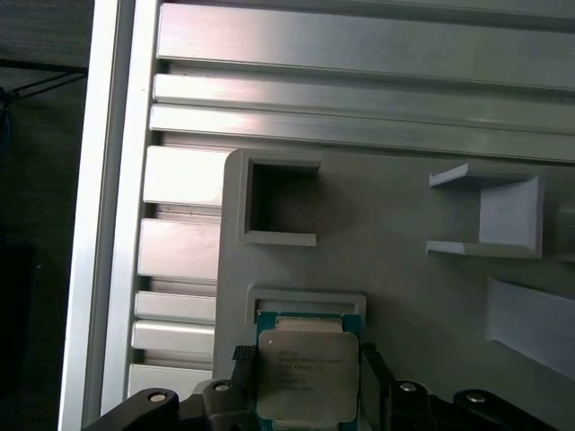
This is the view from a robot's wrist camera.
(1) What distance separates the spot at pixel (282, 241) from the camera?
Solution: It's 14.8 cm away.
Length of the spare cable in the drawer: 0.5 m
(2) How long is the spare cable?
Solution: The spare cable is 0.5 m long.
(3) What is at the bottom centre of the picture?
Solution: It is a computer processor with a metal lid, held between black gripper fingers.
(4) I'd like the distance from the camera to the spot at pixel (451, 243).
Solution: Somewhere near 15.5 cm.
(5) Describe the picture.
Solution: A black gripper holds a computer processor over a grey fixture with raised holders, which sits on a slotted metal surface.
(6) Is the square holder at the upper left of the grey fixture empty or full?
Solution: Empty.
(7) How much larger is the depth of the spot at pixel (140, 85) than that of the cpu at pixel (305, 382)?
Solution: The spot at pixel (140, 85) is 4.8 cm farther back.
